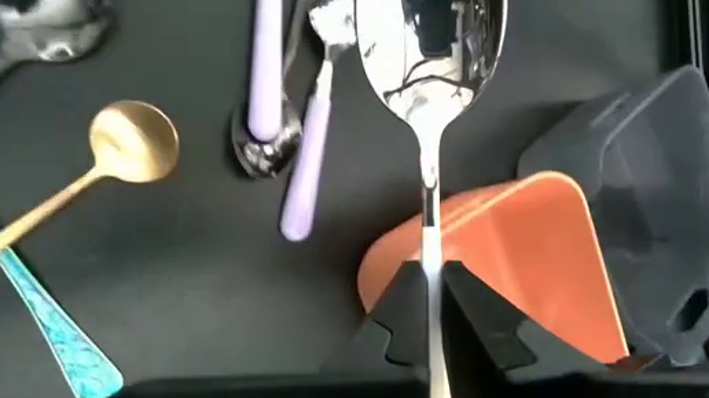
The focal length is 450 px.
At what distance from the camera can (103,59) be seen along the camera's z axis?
23.6cm

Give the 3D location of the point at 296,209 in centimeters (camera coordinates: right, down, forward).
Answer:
(-3.4, 0.6, 27.1)

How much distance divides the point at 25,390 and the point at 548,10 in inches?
17.07

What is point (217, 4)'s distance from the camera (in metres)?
0.259

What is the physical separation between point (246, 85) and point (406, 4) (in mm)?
174

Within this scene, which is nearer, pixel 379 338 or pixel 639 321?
pixel 379 338

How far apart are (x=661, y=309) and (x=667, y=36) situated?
0.898 feet

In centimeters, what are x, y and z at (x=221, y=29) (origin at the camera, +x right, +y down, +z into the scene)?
(-7.4, -9.5, 26.0)

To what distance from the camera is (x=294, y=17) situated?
0.893 feet

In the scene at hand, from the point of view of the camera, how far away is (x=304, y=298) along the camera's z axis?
28.1 centimetres

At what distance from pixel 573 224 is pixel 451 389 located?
0.227m

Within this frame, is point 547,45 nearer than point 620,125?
No

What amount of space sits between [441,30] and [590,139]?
225mm

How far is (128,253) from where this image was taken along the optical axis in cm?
24.1

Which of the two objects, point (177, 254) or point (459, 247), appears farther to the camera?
point (459, 247)

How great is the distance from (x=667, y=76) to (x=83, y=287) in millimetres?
392

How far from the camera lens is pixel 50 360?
227mm

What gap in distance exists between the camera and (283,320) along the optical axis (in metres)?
0.276

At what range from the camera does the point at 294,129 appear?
268 mm

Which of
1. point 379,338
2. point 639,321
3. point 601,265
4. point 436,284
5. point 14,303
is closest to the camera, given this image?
point 379,338

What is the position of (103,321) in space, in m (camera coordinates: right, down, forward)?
(-0.129, 0.064, 0.236)

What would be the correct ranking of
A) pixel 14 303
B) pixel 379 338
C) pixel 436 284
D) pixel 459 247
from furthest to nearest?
pixel 459 247
pixel 14 303
pixel 436 284
pixel 379 338

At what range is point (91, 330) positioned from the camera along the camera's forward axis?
234 mm
